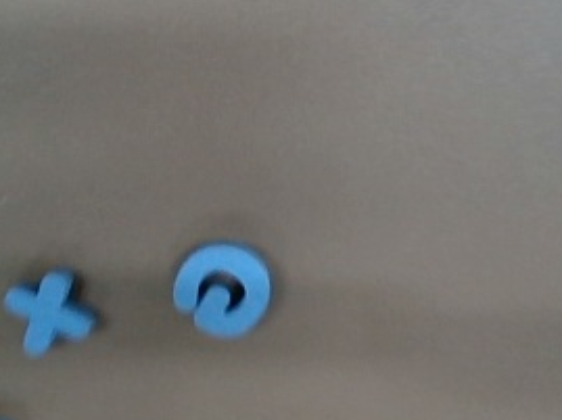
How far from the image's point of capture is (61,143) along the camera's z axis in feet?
0.90

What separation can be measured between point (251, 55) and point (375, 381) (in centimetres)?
12.2

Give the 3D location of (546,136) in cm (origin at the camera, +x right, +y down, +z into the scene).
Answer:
(9.0, -2.5, 26.7)

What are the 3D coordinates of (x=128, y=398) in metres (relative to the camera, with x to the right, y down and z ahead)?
(-0.054, 0.067, 0.295)

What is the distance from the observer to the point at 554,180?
0.27 m

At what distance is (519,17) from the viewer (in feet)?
0.85

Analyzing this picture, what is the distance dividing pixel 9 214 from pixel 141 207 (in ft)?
0.15

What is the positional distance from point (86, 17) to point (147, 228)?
73mm

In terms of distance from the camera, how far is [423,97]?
266 millimetres

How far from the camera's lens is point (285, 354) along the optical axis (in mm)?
289

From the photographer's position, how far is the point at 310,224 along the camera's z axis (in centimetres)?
27.8

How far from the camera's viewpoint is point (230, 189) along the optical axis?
0.28 m

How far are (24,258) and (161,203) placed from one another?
0.171 ft

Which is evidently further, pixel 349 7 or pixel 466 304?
pixel 466 304

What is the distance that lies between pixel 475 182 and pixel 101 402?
154 mm

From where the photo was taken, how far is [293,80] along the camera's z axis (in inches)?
10.51

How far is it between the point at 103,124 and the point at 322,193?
77 mm

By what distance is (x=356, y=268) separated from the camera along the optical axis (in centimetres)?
28.0

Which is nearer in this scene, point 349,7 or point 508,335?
point 349,7

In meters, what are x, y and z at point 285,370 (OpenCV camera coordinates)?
(0.002, 0.057, 0.290)
